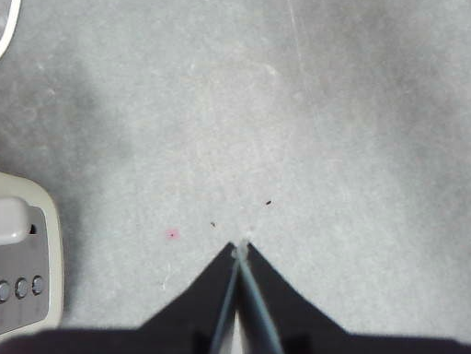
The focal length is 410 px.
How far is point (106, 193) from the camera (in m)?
0.37
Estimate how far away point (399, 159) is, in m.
0.37
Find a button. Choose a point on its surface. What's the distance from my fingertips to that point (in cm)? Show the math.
Where the fingertips would meet: at (246, 250), depth ≈ 13.4 cm
Button: at (3, 219), depth ≈ 23.7 cm
Forward = object depth − fingertip depth = 23.7 − 13.4 = 10.3 cm
Right of the fingertips ≈ -13.8 cm
Down from the fingertips ≈ 0.2 cm
Straight-line distance = √(forward² + right² + down²) = √(10.3² + (-13.8)² + 0.2²) = 17.2 cm
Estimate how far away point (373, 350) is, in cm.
5.6
